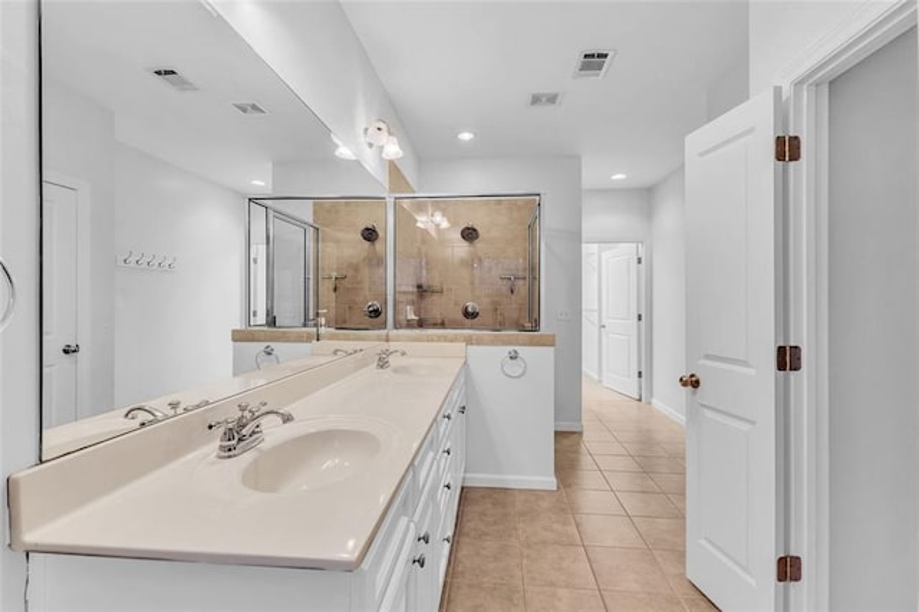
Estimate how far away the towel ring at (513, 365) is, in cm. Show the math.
Endpoints: (514, 348), (514, 378)
True span ≈ 20.2 cm
Apparent span = 378 - 348 = 30 px
Focal length ≈ 430 px
Distance = focal length · true span / apparent span = 430 · 20.2 / 30 = 289.5 cm
